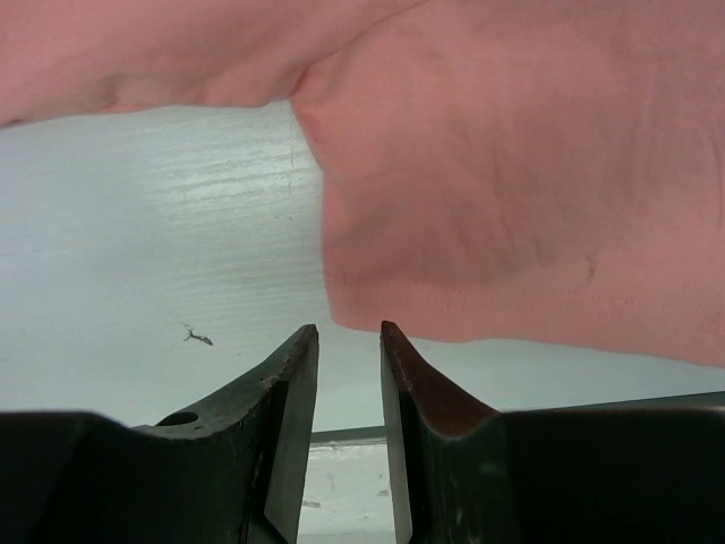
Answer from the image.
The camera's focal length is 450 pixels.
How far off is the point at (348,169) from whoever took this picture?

15.4 centimetres

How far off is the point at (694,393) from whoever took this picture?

20.8 centimetres

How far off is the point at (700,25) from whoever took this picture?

12.7 centimetres

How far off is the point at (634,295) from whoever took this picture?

17.7 centimetres

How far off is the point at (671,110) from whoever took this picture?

13.9 centimetres

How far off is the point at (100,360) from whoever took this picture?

21.4 centimetres

